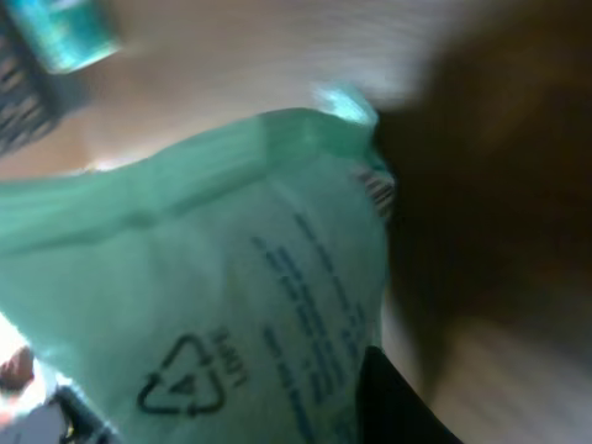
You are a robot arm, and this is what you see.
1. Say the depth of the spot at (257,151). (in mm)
76 mm
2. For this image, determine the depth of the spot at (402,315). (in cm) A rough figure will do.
10 cm
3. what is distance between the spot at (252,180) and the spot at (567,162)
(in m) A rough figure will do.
0.05 m
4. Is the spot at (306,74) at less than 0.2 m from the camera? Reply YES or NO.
YES
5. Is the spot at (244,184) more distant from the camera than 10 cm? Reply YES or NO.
NO
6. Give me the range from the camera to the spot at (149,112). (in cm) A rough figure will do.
23 cm
